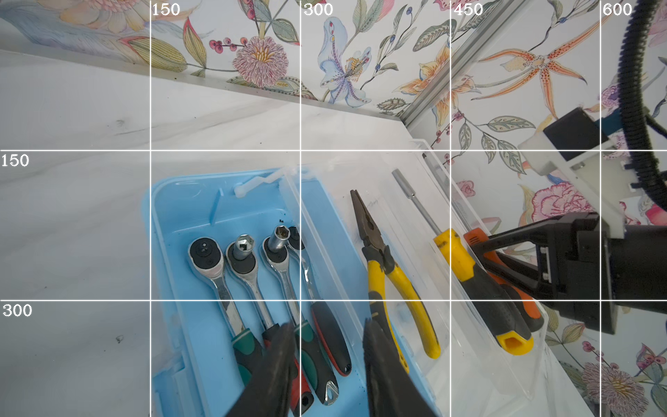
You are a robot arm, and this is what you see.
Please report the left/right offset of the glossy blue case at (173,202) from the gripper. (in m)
left by 0.123 metres
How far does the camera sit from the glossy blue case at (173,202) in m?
0.186 metres
